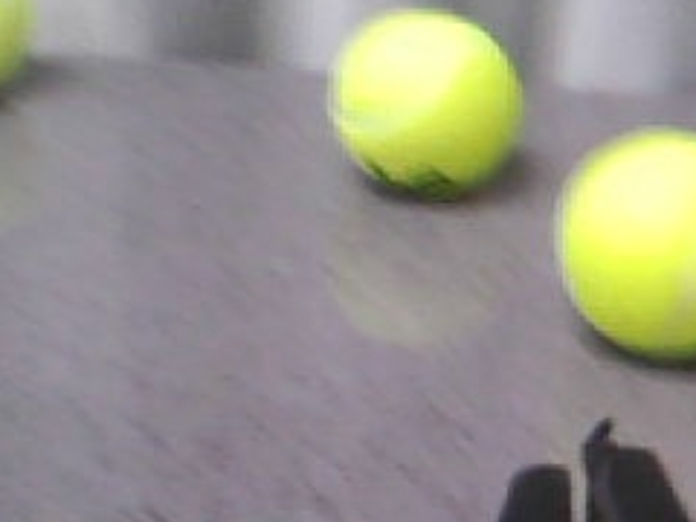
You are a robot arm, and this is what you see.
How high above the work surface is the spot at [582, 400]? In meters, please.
0.000

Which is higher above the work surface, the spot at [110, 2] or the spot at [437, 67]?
spot at [437, 67]

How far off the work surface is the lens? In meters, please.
0.213

